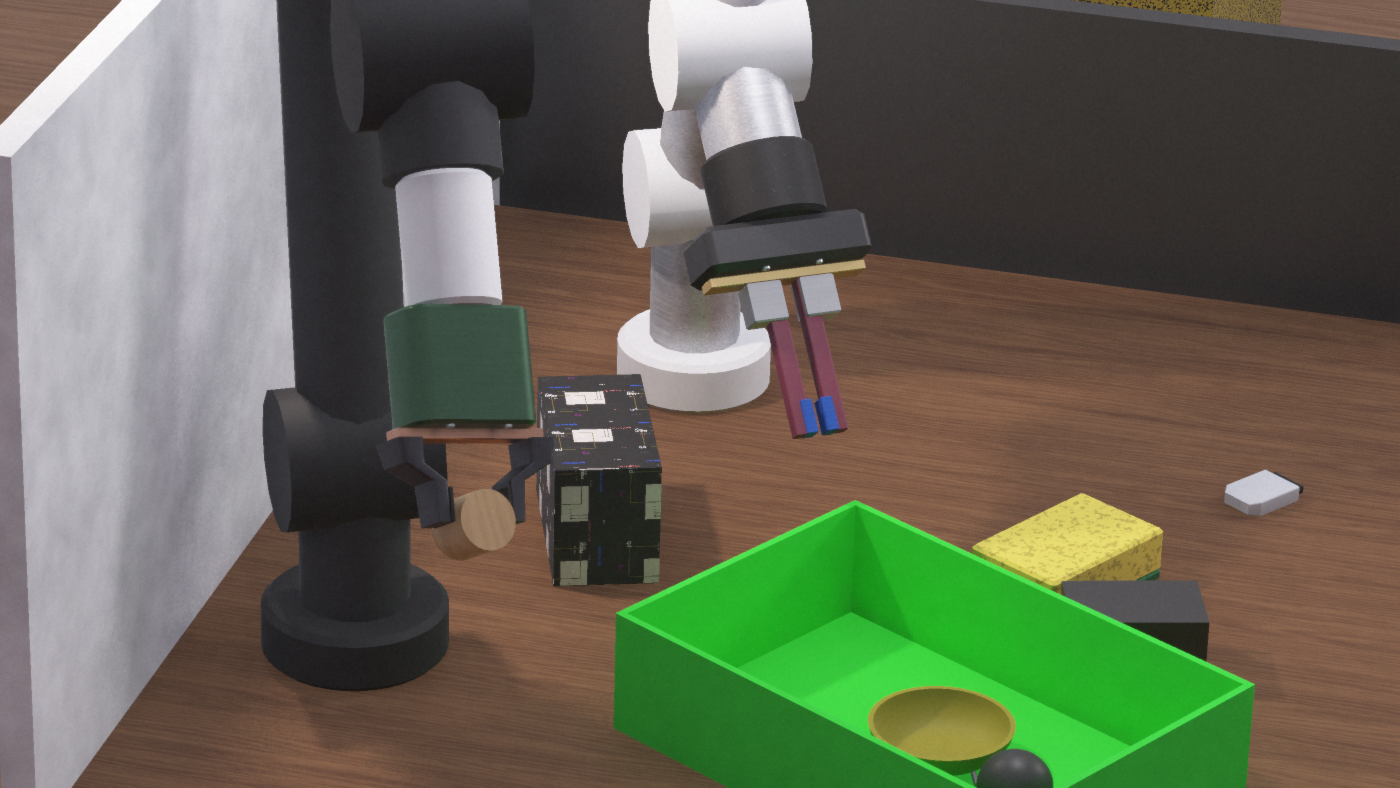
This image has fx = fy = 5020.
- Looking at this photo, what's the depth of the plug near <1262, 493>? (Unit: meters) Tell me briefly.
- Looking through the camera, the plug near <1262, 493> is about 3.12 metres away.
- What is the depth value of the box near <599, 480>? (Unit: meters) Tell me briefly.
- In this image, the depth of the box near <599, 480> is roughly 2.99 metres.
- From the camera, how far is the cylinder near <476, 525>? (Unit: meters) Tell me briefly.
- From the lens, the cylinder near <476, 525> is about 2.57 metres away.
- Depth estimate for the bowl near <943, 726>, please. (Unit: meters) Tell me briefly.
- The bowl near <943, 726> appears at a camera distance of 2.86 metres.
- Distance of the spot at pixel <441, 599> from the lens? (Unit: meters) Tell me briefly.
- Along the camera's viewing axis, the spot at pixel <441, 599> is 2.92 metres out.
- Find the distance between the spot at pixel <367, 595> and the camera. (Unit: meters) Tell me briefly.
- The z-distance from the camera to the spot at pixel <367, 595> is 2.89 metres.
